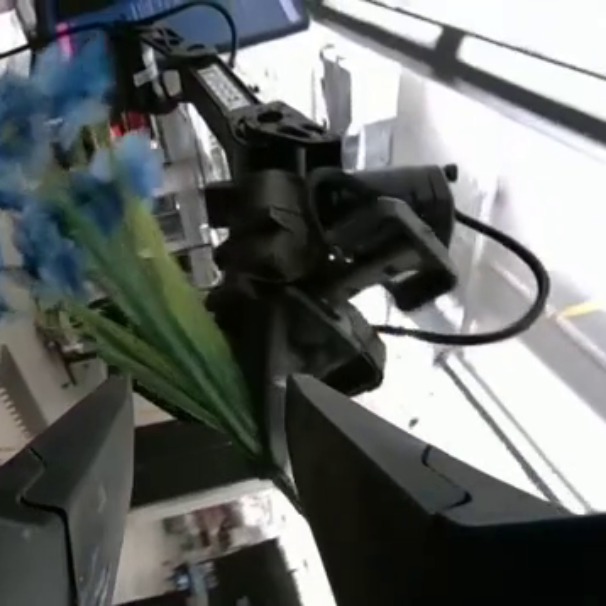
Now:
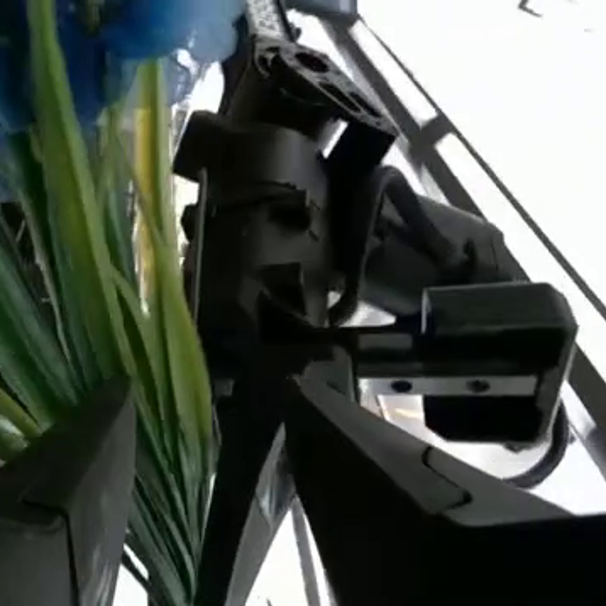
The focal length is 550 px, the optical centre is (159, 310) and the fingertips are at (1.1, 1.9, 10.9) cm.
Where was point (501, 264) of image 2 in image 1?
[440, 195]
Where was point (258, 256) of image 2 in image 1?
[254, 257]
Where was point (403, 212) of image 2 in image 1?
[351, 189]
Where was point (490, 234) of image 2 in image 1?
[428, 177]
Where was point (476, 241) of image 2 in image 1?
[417, 186]
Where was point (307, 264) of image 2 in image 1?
[290, 246]
